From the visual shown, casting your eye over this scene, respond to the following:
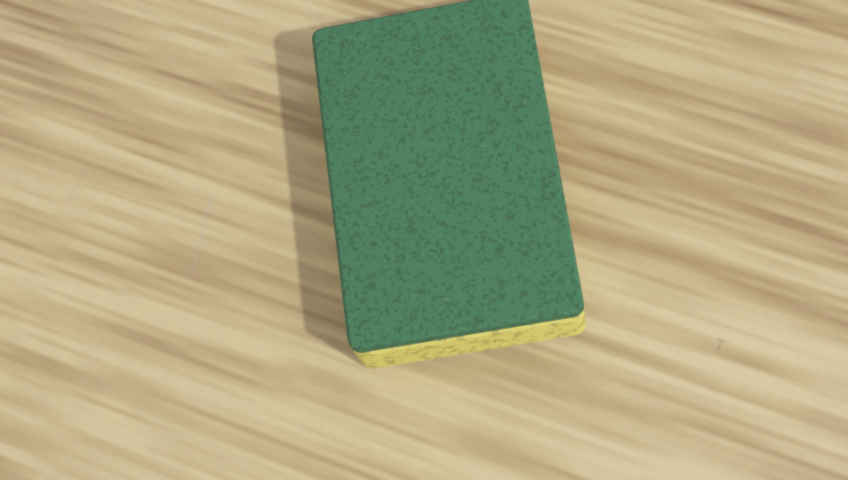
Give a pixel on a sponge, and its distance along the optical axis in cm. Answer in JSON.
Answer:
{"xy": [445, 183], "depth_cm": 38.1}

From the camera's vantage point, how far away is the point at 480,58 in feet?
1.288

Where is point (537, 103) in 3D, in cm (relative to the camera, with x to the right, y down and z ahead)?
(3.2, -3.9, 38.5)

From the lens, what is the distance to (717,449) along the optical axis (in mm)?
370

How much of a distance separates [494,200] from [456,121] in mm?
27

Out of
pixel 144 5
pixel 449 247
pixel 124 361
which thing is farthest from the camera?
pixel 144 5

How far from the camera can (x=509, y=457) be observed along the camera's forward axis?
0.377 metres

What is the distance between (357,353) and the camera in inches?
14.80

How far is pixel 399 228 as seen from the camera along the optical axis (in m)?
0.378

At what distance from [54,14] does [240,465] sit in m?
0.165

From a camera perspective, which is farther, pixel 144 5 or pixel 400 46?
pixel 144 5

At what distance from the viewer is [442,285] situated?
371 mm

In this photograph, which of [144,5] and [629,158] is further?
[144,5]

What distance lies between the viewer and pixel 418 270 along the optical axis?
14.70 inches

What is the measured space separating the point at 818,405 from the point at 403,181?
129 mm

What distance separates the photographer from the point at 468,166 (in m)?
0.382

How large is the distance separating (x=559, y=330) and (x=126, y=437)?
129 mm

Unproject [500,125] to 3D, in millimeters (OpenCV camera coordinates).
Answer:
(22, -32, 385)
